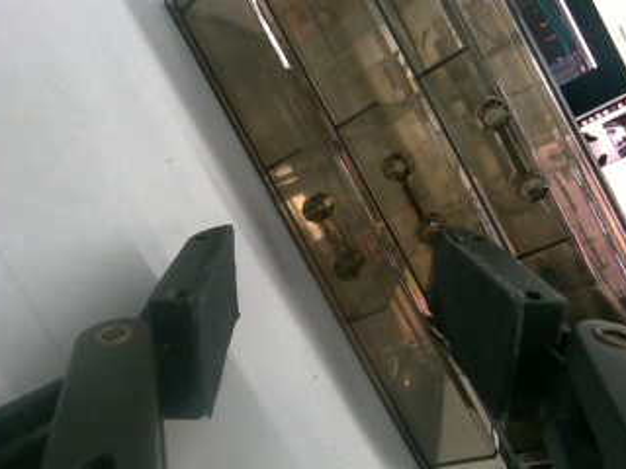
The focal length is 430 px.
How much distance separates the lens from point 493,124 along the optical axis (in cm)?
13.8

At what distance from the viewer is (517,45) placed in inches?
5.18

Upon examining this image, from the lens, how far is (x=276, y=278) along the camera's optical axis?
154 mm

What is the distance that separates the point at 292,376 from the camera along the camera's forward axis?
139mm

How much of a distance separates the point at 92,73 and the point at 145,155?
0.027 metres

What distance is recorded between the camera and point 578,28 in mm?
1313

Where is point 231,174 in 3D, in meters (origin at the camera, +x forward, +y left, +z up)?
(0.158, 0.030, 0.022)

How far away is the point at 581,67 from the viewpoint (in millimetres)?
1329

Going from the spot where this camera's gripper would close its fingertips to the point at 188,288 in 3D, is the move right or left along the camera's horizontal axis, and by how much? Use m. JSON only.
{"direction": "left", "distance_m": 0.025}

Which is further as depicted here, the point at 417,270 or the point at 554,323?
the point at 417,270

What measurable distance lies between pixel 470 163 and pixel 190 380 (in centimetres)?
11.6

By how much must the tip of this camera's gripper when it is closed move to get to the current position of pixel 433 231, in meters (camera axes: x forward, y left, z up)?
(0.041, -0.038, 0.007)

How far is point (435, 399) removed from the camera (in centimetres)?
17.2

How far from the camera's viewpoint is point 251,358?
0.125 metres

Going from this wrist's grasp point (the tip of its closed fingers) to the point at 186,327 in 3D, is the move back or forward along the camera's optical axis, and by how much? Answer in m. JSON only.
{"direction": "back", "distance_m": 0.047}

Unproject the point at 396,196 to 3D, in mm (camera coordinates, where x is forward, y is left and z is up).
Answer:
(156, -30, 14)

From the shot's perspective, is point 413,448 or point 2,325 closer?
point 2,325

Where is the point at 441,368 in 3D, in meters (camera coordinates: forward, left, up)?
(0.168, -0.050, -0.052)

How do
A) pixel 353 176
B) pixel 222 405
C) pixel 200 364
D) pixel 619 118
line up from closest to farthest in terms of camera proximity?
pixel 200 364, pixel 222 405, pixel 353 176, pixel 619 118

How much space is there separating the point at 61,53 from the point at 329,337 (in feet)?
0.424

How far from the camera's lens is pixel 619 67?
4.193 ft

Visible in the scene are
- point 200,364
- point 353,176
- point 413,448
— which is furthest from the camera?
point 413,448

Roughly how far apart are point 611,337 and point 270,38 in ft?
0.469

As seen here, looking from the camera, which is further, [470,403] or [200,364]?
[470,403]

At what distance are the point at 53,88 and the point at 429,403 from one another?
169 millimetres

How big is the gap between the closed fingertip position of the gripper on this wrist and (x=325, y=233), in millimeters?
57

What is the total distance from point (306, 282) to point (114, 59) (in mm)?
103
